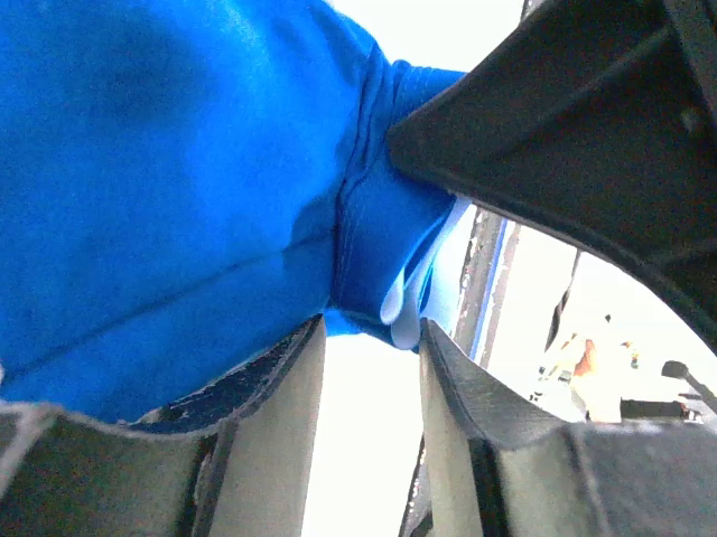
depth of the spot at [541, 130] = 0.109m.
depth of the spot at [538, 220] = 0.106m.
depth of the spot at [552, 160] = 0.108m.
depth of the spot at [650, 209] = 0.093m.
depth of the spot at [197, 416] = 0.075m.
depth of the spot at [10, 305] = 0.084m.
